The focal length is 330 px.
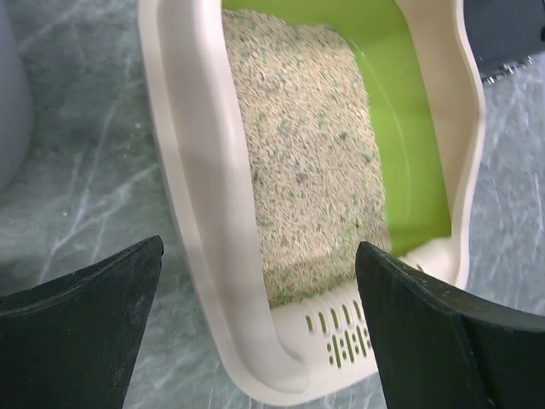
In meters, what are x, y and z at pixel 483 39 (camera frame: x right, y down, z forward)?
(0.277, -0.218, 0.430)

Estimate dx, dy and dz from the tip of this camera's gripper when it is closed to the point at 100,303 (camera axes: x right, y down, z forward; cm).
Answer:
(-4.4, 1.1, -5.3)

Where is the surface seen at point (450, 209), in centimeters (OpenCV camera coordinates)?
(17.8, 0.3, 32.8)

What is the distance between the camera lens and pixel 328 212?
367 mm

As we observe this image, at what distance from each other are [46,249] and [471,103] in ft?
1.230

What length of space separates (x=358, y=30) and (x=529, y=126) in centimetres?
42.6

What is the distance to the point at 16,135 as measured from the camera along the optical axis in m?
0.240

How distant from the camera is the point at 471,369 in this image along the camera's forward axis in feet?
0.206

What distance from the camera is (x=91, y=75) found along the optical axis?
0.918 ft

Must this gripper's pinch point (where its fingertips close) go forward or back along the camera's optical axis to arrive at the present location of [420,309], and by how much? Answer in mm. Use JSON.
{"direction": "back", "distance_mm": 65}

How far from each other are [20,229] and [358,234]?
0.326 metres

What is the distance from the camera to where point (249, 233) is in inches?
7.80

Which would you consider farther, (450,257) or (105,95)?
(450,257)

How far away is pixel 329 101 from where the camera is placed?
0.373m

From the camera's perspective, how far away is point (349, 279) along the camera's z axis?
0.384 metres

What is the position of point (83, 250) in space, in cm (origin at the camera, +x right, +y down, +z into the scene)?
(-15.4, 3.6, 27.1)

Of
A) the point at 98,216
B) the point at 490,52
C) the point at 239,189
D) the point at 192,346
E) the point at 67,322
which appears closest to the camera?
the point at 67,322

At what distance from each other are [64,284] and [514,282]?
0.650 m

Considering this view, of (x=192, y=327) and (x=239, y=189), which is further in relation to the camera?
(x=192, y=327)

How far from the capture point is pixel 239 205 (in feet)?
0.626

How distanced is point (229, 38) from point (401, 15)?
0.177m

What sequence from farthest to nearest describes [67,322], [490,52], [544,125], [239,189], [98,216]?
[544,125] > [490,52] > [98,216] > [239,189] > [67,322]

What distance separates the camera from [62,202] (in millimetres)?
266

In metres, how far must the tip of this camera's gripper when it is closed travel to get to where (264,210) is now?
0.183

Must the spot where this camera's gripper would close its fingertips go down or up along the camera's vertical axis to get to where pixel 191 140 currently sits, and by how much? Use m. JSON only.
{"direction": "up", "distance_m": 0.060}

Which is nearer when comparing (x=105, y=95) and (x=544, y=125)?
(x=105, y=95)

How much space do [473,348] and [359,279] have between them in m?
0.078
